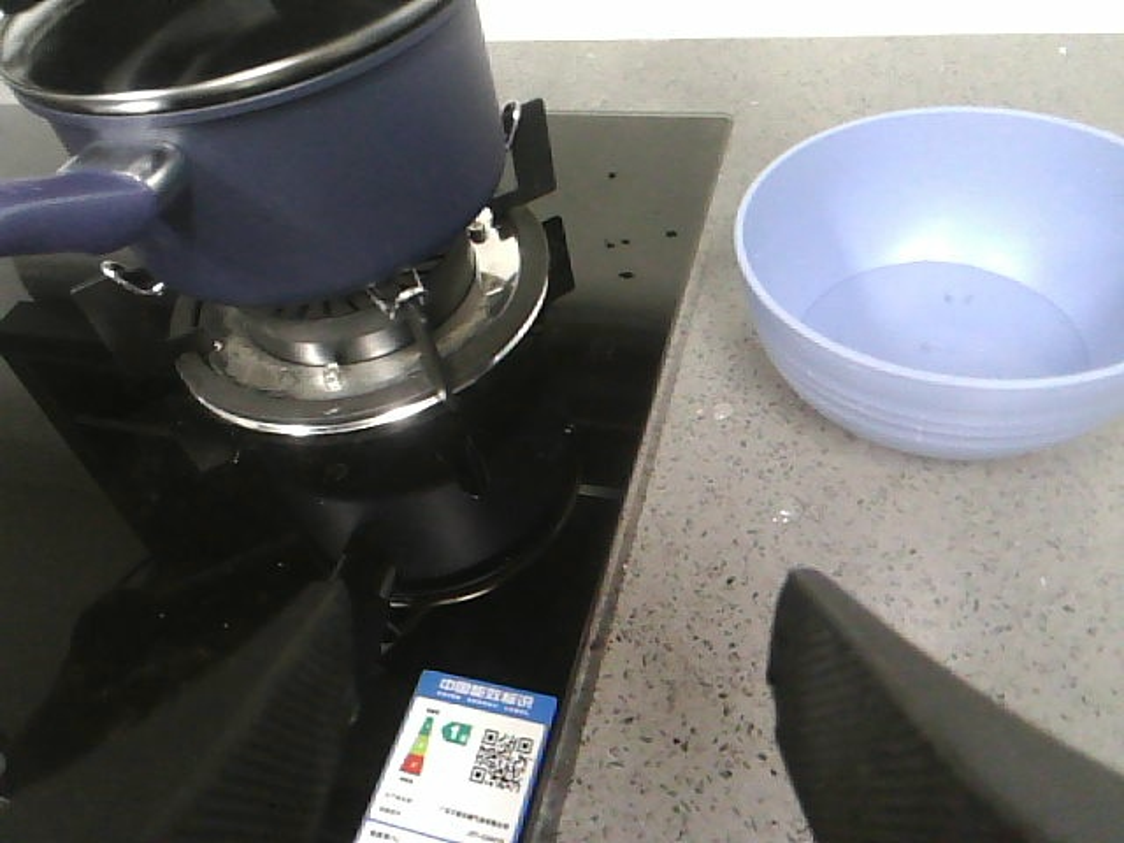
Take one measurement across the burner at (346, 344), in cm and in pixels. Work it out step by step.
Physical span ≈ 16.3 cm
Edge pixels: (190, 391), (547, 285)
Span in pixels = sqrt((547 - 190)^2 + (391 - 285)^2) = 372 px
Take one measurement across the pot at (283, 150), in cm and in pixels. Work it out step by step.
Physical span ≈ 15.2 cm
Edge pixels: (71, 152), (504, 152)
Span in pixels = 504 - 71 = 433 px
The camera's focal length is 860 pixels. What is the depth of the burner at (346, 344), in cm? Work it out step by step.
Distance from the camera = focal length * physical span / span in pixels = 860 * 16.3 / 372 = 37.7 cm
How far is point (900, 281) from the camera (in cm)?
36.2
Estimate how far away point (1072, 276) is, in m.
0.339
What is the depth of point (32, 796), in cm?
6.8
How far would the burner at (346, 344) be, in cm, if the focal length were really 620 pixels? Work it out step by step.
Distance from the camera = focal length * physical span / span in pixels = 620 * 16.3 / 372 = 27.2 cm
